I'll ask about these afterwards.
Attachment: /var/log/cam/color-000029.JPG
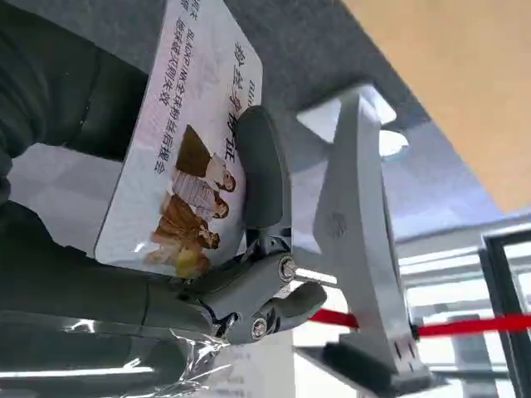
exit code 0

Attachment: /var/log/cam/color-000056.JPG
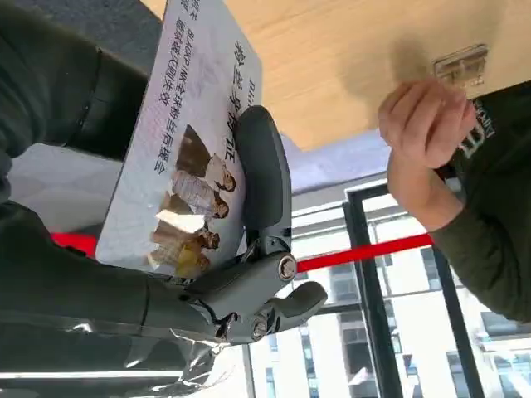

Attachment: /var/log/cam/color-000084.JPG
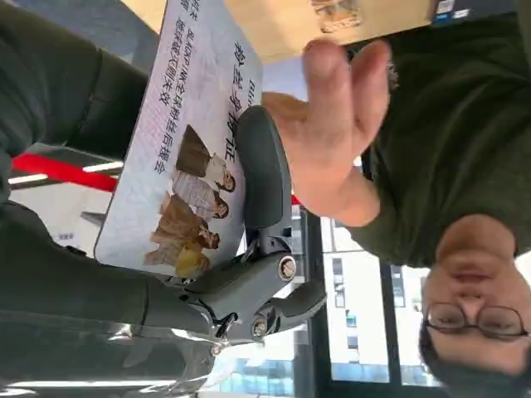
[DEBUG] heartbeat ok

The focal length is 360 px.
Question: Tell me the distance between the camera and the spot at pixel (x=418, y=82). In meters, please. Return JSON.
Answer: {"value_m": 0.77}

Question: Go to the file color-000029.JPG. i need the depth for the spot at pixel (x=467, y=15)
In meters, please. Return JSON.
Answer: {"value_m": 0.20}

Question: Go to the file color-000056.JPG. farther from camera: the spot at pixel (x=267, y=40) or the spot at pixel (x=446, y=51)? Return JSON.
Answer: {"value": "spot at pixel (x=446, y=51)"}

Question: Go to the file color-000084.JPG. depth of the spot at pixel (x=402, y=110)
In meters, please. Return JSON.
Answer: {"value_m": 0.78}

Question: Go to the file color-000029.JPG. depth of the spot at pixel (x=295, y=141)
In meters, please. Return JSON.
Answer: {"value_m": 1.65}

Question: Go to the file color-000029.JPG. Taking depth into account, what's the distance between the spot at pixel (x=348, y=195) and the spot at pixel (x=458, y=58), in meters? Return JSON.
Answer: {"value_m": 1.03}

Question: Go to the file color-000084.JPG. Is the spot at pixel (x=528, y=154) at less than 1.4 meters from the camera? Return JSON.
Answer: {"value": true}

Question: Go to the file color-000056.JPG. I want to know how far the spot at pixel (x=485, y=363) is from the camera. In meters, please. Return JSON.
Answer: {"value_m": 3.08}

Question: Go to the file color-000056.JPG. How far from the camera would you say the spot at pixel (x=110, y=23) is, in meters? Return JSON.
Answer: {"value_m": 1.18}

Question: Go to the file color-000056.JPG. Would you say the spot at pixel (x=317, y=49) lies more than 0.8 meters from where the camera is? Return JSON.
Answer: {"value": false}

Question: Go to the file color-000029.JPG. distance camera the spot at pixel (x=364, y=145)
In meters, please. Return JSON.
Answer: {"value_m": 1.32}

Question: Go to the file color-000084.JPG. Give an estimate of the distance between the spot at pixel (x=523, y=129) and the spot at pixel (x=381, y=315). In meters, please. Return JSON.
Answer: {"value_m": 3.16}

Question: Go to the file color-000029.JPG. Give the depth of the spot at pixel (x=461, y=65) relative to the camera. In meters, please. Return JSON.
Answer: {"value_m": 0.24}

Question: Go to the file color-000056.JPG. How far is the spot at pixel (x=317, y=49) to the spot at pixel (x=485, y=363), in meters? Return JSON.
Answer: {"value_m": 3.64}

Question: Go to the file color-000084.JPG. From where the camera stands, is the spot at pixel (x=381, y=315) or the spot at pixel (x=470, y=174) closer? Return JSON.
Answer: {"value": "spot at pixel (x=470, y=174)"}

